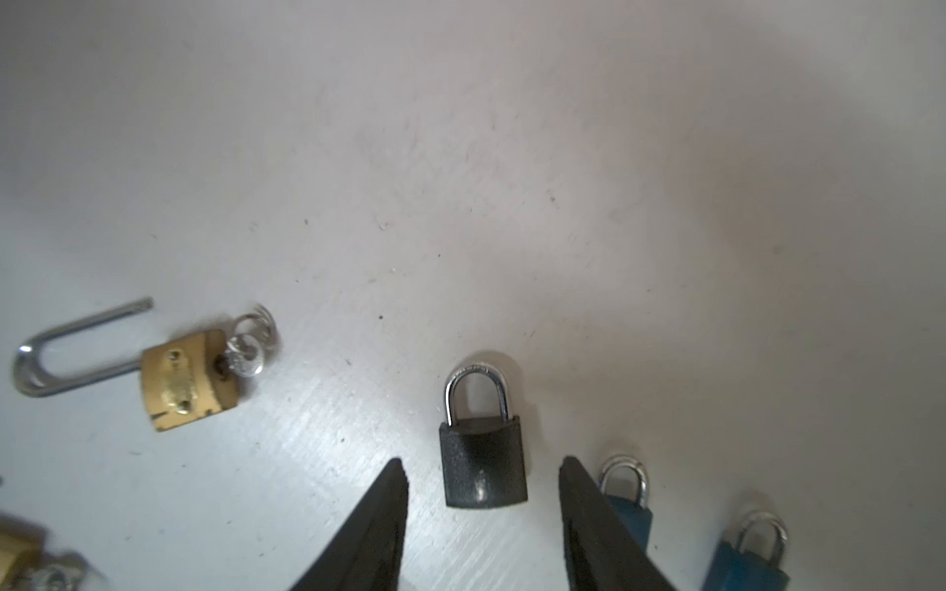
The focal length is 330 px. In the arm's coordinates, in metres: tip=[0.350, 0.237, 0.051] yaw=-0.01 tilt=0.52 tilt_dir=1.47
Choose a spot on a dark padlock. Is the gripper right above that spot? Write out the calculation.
Dark padlock: pixel (481, 444)
Where the gripper would land: (477, 434)
Offset right in the picture ≈ 0.002 m
Offset up in the picture ≈ -0.004 m
Picture right, in the arm's axes = (cos(yaw), sin(yaw)) = (cos(-0.01), sin(-0.01)) = (1.000, -0.010)
Picture up, in the arm's axes = (-sin(yaw), cos(yaw)) = (0.010, 1.000)
Move = offset right · picture right + offset up · picture up = 0.002 · (1.000, -0.010) + (-0.004) · (0.010, 1.000) = (0.002, -0.004) m
New position = tip + move = (0.350, 0.237) + (0.002, -0.004) = (0.352, 0.233) m
Distance to move = √(0.002² + (-0.004)²) = 0.004 m
Lined up (within 0.02 m)? 0.004 < 0.02, so yes
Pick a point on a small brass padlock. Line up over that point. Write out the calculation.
Small brass padlock: pixel (192, 370)
Where the gripper would land: (477, 434)
Offset right in the picture ≈ -0.105 m
Offset up in the picture ≈ 0.023 m
Picture right, in the arm's axes = (cos(yaw), sin(yaw)) = (cos(-0.01), sin(-0.01)) = (1.000, -0.010)
Picture up, in the arm's axes = (-sin(yaw), cos(yaw)) = (0.010, 1.000)
Move = offset right · picture right + offset up · picture up = -0.105 · (1.000, -0.010) + 0.023 · (0.010, 1.000) = (-0.105, 0.024) m
New position = tip + move = (0.350, 0.237) + (-0.105, 0.024) = (0.245, 0.261) m
Distance to move = √((-0.105)² + 0.024²) = 0.108 m
Lined up before the move (within 0.02 m)? 0.108 ≥ 0.02, so no
